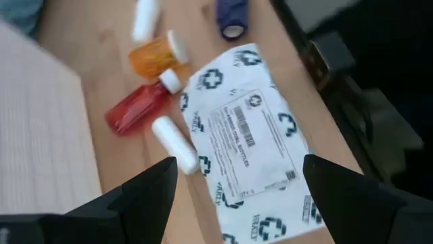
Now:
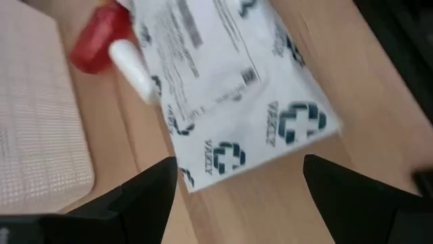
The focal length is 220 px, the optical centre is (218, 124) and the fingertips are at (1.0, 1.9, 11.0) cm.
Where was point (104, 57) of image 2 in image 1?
[137, 124]
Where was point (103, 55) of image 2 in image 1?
[138, 123]
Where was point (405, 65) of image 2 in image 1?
[367, 171]
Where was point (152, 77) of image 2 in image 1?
[200, 157]
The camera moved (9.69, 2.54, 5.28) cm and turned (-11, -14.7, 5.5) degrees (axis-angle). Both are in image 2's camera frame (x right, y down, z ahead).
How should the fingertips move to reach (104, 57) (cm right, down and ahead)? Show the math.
Match in image 1: (137, 124)
Lens distortion: small
Corrected for the turn = (137, 124) rotated by (11, 14.7, -5.5) degrees = (194, 87)
Shift in x = 194 − 104 = 90 px
Pixels from centre = 194 − 218 = -24 px
Depth = (focal length × move right − pixels from centre × move ahead) ÷ shift = (220 × 9.69 − (-24) × 5.28) ÷ 90 = (2131.8 − (-126.72)) ÷ 90 = 2258.52 ÷ 90 = 25.1 cm
Right of the camera = (x − centre x) × depth ÷ focal length = (104 − 218) × 25.1 ÷ 220 = -13.0 cm
Down from the camera = (y − centre y) × depth ÷ focal length = (57 − 124) × 25.1 ÷ 220 = -7.6 cm
From the fingertips = (right, down, depth) − fingertips = (-13.0, -7.6, 25.1) − (1.0, 1.9, 11.0) = (-14.0, -9.5, 14.1) cm
Between the fingers? no
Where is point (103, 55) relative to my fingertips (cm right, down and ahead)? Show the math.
Match in image 1: (138, 123)
Lens distortion: small
Corrected for the turn = (138, 123) rotated by (11, 14.7, -5.5) degrees = (195, 86)
Shift in x = 195 − 103 = 92 px
Pixels from centre = 195 − 218 = -23 px
Depth = (focal length × move right − pixels from centre × move ahead) ÷ shift = (220 × 9.69 − (-23) × 5.28) ÷ 92 = (2131.8 − (-121.44)) ÷ 92 = 2253.24 ÷ 92 = 24.5 cm
Right of the camera = (x − centre x) × depth ÷ focal length = (103 − 218) × 24.5 ÷ 220 = -12.8 cm
Down from the camera = (y − centre y) × depth ÷ focal length = (55 − 124) × 24.5 ÷ 220 = -7.7 cm
From the fingertips = (right, down, depth) − fingertips = (-12.8, -7.7, 24.5) − (1.0, 1.9, 11.0) = (-13.8, -9.6, 13.5) cm
Between the fingers? no
